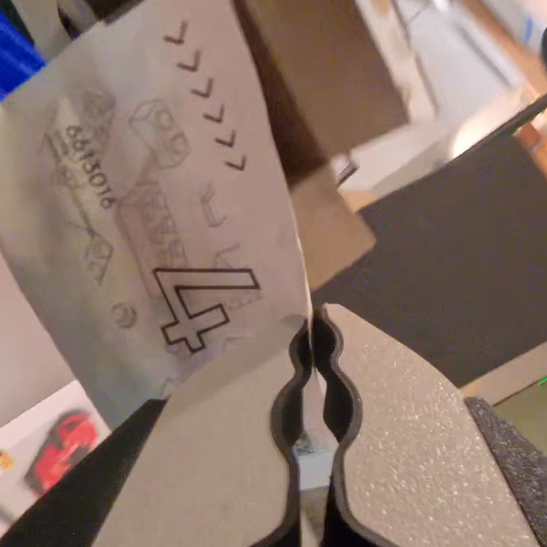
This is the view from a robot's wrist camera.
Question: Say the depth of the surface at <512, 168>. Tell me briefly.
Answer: About 70.9 cm from the camera.

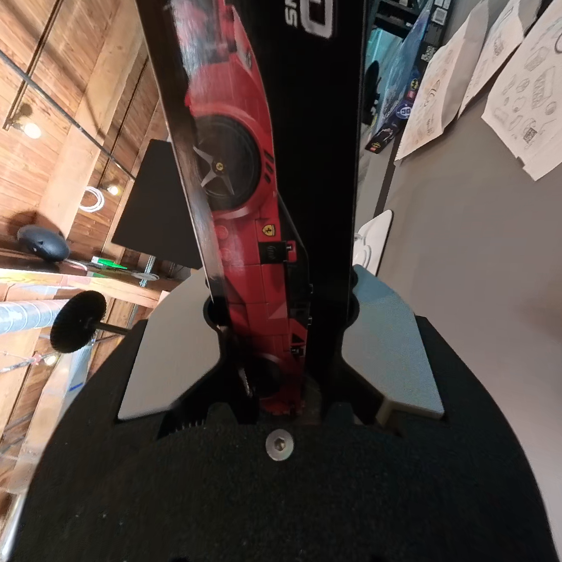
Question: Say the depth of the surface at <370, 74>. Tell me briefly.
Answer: About 229.7 cm from the camera.

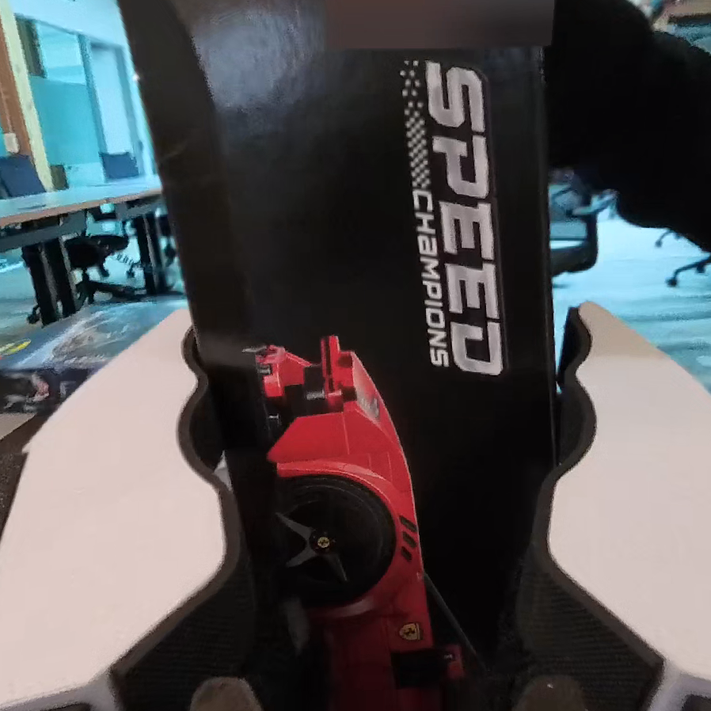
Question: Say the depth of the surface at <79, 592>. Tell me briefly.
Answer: About 7.2 cm from the camera.

